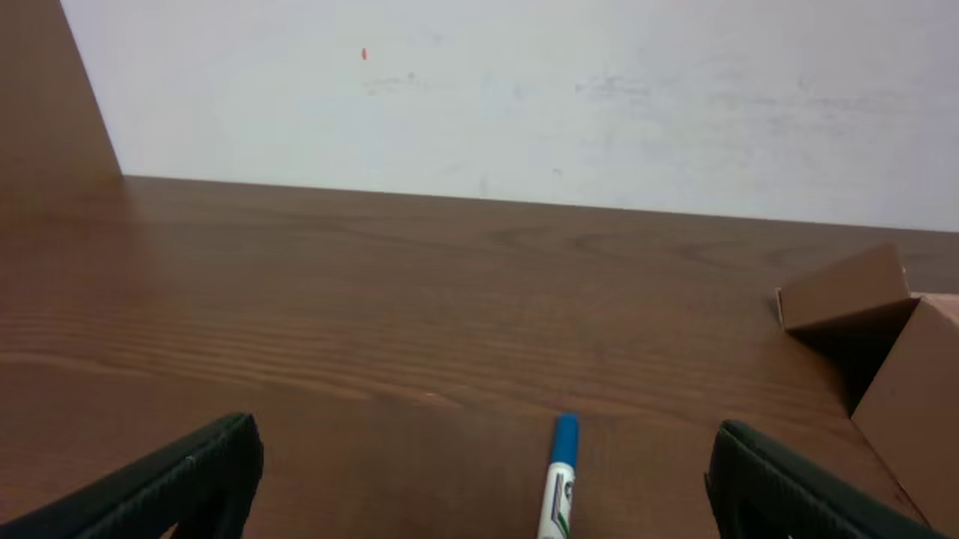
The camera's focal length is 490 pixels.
**In a left-right flipped copy of this image, is the gripper to the right or left of the blue marker located at (561,472)? Format: JSON**
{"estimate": "right"}

**If you stood in front of the camera looking at it, would the box located at (884,327) be on your right? Format: JSON**
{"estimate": "no"}

**Relative to the box located at (884,327), is steering to the right a move toward or away from it? Format: JSON**
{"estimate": "toward"}

